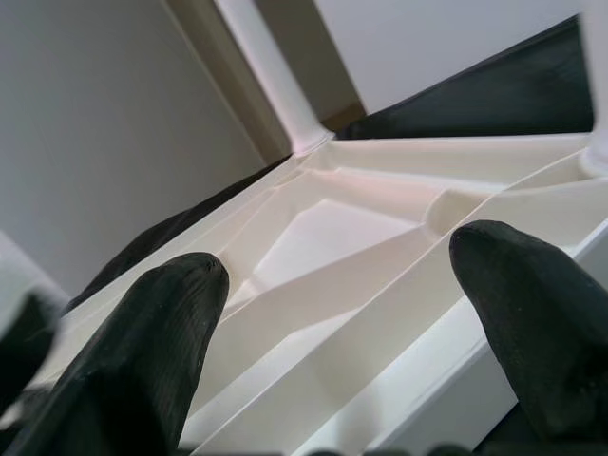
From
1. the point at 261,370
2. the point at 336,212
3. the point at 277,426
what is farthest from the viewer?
the point at 336,212

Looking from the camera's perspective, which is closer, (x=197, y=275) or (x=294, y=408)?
(x=197, y=275)

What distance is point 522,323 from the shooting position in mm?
72

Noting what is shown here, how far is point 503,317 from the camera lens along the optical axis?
3.13 inches

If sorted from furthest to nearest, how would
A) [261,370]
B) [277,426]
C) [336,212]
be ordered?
[336,212] → [261,370] → [277,426]

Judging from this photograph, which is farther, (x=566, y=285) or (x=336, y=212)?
(x=336, y=212)

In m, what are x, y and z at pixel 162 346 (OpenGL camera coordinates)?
(-0.025, -0.021, -0.066)

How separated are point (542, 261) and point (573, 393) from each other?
0.073ft

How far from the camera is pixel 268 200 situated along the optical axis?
0.401m

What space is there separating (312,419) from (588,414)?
111 mm

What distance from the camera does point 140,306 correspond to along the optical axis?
2.67 inches

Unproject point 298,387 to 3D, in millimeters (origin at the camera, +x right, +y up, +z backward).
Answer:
(-3, -65, -152)

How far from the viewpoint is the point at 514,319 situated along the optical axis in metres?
0.075

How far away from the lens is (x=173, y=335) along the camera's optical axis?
2.74 inches

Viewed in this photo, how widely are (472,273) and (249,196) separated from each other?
33.1cm

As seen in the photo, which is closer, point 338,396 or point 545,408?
point 545,408

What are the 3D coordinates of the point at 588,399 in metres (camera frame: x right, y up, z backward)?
(0.044, -0.028, -0.060)

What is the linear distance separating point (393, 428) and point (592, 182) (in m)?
0.127

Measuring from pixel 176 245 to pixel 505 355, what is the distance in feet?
1.117

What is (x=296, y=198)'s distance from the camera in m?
0.402

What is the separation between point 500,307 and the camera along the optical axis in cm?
8.1

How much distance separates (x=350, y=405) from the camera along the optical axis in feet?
0.512
